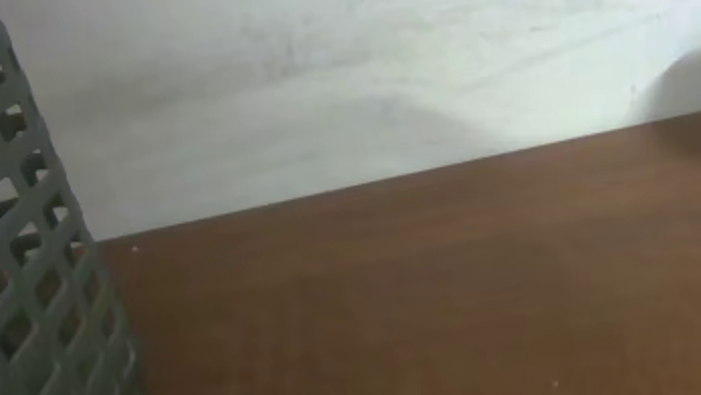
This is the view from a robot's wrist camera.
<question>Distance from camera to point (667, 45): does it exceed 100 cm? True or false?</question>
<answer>False.</answer>
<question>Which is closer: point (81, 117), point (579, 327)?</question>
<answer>point (579, 327)</answer>
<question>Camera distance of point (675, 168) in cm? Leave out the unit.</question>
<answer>49.5</answer>
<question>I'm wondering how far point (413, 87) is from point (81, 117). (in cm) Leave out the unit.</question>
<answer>32.0</answer>
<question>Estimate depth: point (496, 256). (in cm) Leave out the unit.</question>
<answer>46.2</answer>
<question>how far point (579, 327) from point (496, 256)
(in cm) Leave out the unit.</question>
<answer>10.6</answer>
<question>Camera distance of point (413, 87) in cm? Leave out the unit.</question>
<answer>61.3</answer>
